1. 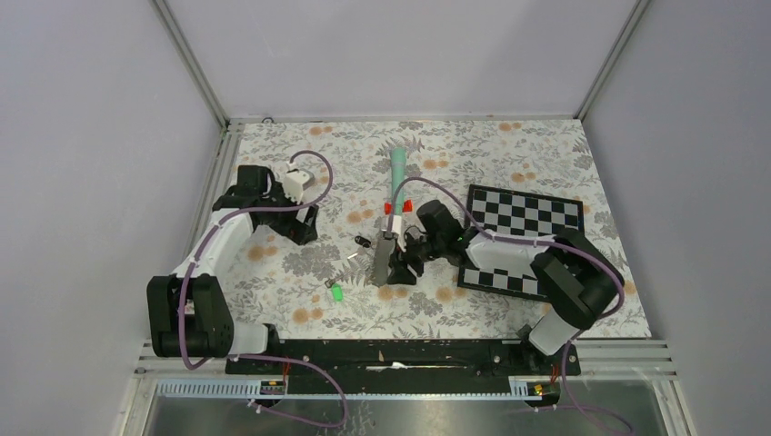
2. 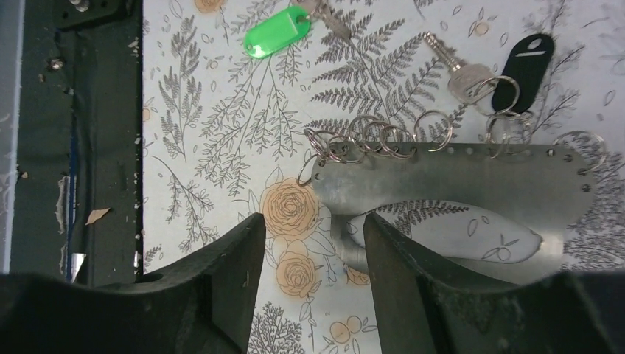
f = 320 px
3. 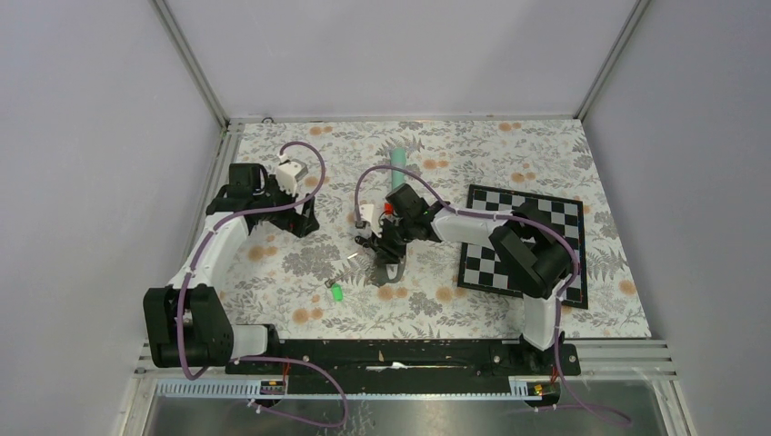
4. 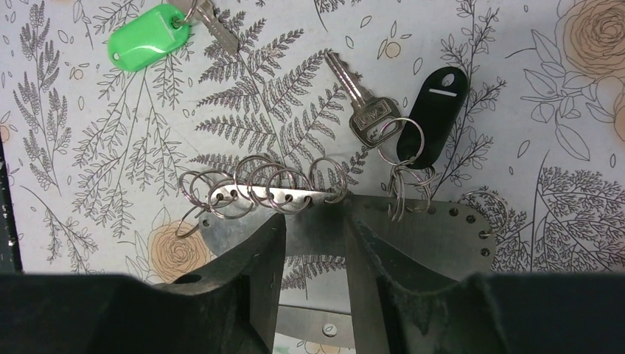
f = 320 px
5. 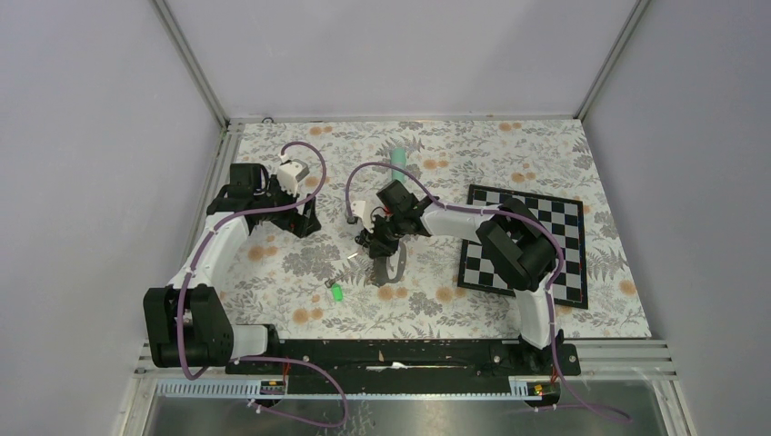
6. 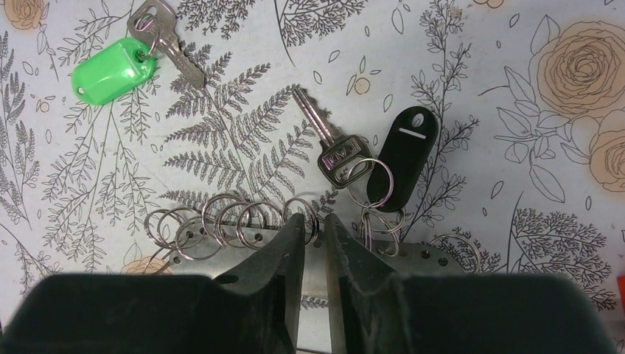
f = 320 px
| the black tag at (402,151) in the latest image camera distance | 139 millimeters. |
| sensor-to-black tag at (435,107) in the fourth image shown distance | 144 millimeters. |
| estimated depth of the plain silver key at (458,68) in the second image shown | 190 millimeters. |
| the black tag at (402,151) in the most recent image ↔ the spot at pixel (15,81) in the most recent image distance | 219 millimeters. |
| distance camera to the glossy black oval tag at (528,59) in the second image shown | 173 millimeters. |
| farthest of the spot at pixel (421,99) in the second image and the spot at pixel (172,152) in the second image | The spot at pixel (172,152) in the second image. |
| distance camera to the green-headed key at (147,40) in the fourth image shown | 168 millimeters. |
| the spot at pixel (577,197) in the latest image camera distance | 137 millimeters. |
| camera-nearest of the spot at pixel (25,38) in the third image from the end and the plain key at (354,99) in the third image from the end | The plain key at (354,99) in the third image from the end. |
